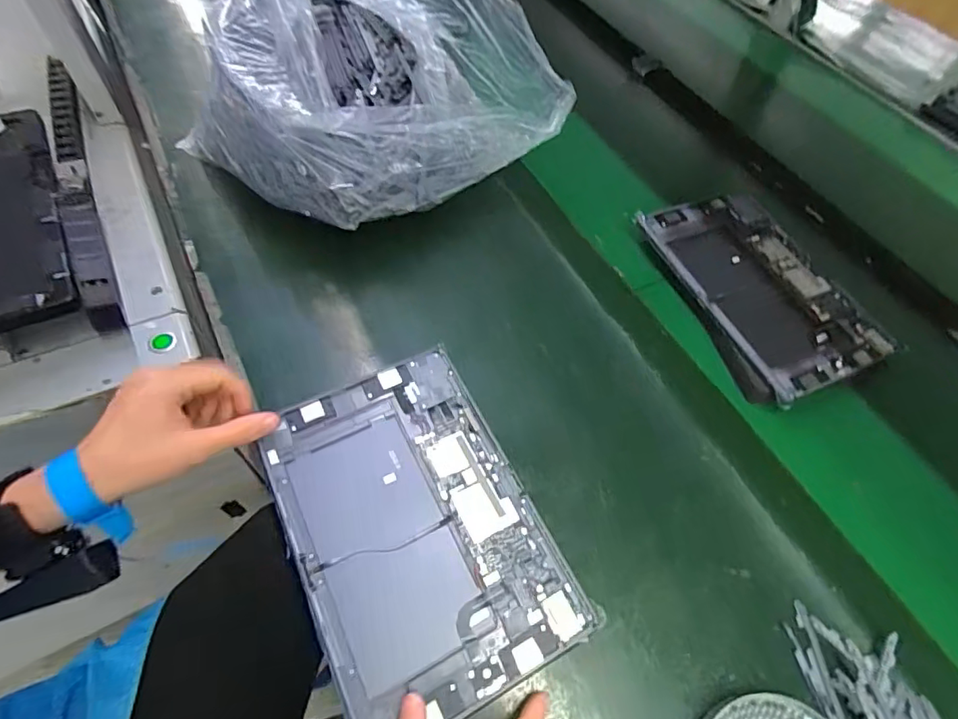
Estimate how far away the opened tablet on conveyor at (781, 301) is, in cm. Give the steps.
Edges: (707, 200), (831, 387)
Physical size ≈ 24.5 cm
Size in the image = sqrt((831 - 707)^2 + (387 - 200)^2) = 224 px
Focal length ≈ 520 px
Distance from the camera = focal length * physical size / size in the image = 520 * 24.5 / 224 = 56.9 cm
